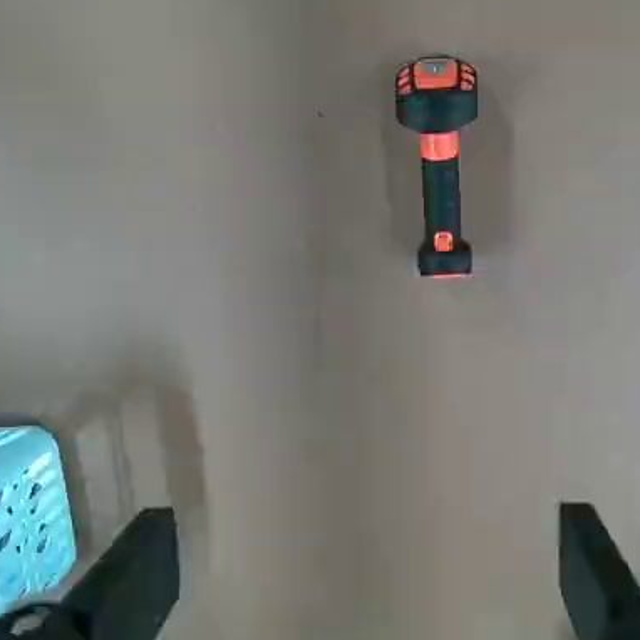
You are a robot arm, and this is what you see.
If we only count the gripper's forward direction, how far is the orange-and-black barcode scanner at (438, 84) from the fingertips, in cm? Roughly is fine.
40 cm
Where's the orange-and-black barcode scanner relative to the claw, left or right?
right
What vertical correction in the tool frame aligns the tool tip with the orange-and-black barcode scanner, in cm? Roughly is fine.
up 17 cm
